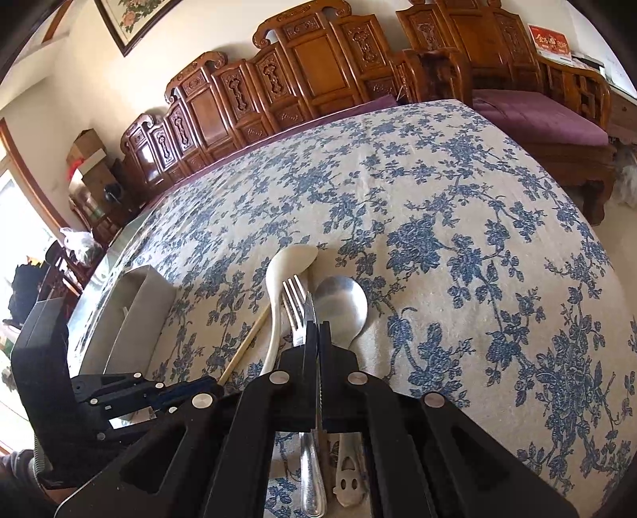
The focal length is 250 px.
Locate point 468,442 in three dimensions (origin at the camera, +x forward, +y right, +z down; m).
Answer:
(0.046, 0.043, 0.049)

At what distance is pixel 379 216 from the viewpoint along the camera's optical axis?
0.239 m

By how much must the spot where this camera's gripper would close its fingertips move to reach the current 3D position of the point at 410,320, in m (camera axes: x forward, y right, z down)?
(0.030, 0.064, 0.000)

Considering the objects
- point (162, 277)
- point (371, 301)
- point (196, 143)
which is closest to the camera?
point (371, 301)

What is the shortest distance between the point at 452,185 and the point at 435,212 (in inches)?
2.04

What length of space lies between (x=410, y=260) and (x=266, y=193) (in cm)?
27.2

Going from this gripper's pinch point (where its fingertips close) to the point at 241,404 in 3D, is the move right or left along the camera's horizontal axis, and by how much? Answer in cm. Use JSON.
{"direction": "left", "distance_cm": 2.5}

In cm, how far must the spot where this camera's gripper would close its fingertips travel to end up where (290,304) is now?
6.9

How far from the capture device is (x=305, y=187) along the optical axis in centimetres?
33.9

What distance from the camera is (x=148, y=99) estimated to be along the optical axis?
109.5cm

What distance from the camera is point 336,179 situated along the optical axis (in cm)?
32.3

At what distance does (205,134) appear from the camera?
1.223 meters

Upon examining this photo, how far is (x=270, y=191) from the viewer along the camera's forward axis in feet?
1.239

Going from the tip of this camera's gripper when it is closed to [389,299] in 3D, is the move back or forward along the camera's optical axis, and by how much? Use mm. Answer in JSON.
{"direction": "forward", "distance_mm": 48}

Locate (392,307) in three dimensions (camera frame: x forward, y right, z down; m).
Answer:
(0.172, 0.055, 0.028)

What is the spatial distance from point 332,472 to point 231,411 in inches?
3.63

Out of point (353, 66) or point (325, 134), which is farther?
point (353, 66)

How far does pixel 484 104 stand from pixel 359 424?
2.933ft

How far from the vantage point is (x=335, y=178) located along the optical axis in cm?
32.4

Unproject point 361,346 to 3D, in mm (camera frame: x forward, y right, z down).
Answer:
(162, 31, 53)

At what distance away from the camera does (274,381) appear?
7.9cm

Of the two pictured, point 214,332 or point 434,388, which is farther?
point 214,332

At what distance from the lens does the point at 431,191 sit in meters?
0.235

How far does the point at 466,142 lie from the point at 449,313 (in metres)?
0.280

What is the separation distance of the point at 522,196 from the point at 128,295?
21.76 inches

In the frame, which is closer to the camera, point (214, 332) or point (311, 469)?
point (311, 469)

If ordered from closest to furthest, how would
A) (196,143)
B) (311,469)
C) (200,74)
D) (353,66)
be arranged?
1. (311,469)
2. (353,66)
3. (200,74)
4. (196,143)
